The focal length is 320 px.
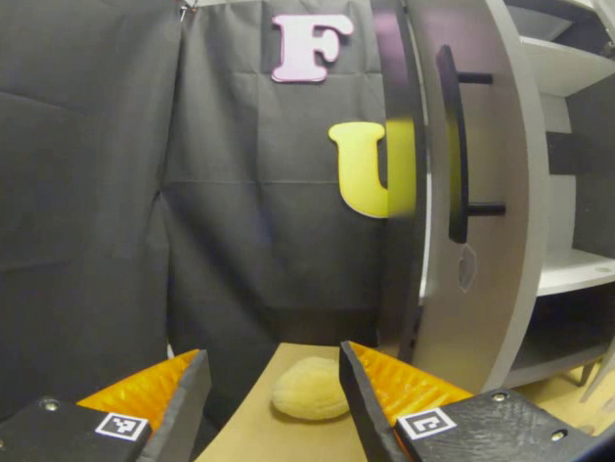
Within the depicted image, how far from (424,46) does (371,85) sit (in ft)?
2.00

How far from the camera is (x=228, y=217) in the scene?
901 millimetres

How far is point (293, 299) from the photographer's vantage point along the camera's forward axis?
3.124 feet

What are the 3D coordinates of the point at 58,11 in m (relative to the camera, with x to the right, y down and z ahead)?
(-0.580, -0.573, 0.371)

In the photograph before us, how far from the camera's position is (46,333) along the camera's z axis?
0.47 metres

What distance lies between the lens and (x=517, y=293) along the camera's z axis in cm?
15.9

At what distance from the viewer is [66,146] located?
0.52 m

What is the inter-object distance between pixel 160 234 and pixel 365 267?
623 millimetres

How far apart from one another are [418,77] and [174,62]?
0.92 m

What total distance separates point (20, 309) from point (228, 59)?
104.7cm

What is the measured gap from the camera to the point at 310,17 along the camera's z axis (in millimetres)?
903

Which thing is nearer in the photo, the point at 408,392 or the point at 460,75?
the point at 408,392

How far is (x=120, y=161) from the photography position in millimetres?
693

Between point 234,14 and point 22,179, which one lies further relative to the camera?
point 234,14

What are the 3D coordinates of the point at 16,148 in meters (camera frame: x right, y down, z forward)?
(-0.567, -0.162, 0.391)

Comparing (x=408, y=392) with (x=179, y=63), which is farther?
(x=179, y=63)

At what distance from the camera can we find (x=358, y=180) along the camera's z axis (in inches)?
33.90

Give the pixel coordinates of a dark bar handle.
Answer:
(456, 129)
